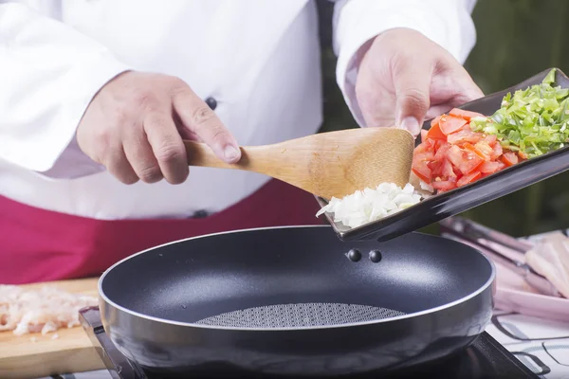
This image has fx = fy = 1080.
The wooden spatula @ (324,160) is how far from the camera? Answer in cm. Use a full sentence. The z-distance from the camera to the wooden spatula @ (324,160) is 84.1 cm.
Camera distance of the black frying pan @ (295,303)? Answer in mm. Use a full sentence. In this image, the depth of the black frying pan @ (295,303) is roughly 811 mm.
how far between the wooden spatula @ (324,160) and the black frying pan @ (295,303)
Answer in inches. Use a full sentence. The real-world distance between the wooden spatula @ (324,160) and the black frying pan @ (295,303) is approximately 4.5 in.
